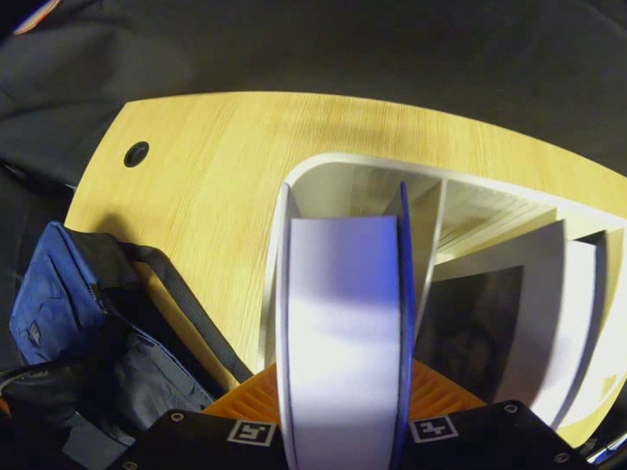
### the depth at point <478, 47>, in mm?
around 167 millimeters

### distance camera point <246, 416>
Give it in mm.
around 82 millimeters

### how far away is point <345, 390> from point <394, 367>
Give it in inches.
around 0.8 inches

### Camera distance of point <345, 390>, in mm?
around 81 millimeters

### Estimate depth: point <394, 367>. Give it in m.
around 0.082 meters

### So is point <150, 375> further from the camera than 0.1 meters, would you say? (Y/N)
Y

